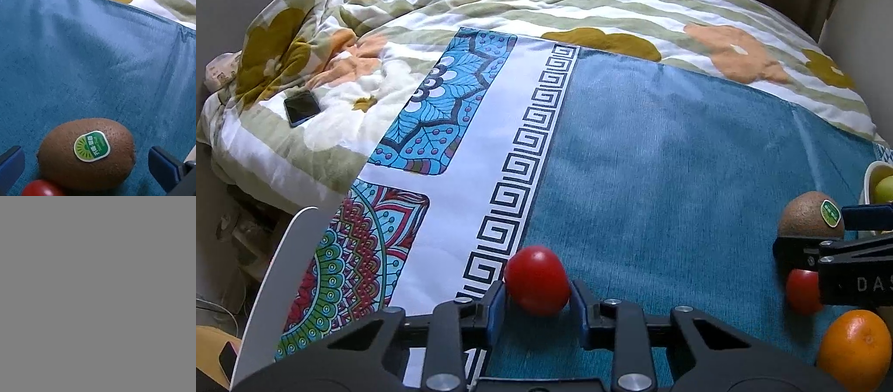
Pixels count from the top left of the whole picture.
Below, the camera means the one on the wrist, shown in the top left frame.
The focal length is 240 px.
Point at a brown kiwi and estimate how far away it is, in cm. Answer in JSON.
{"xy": [86, 154], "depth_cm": 14.1}
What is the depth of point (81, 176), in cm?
14.2
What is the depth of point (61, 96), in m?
0.203
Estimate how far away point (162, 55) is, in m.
0.222
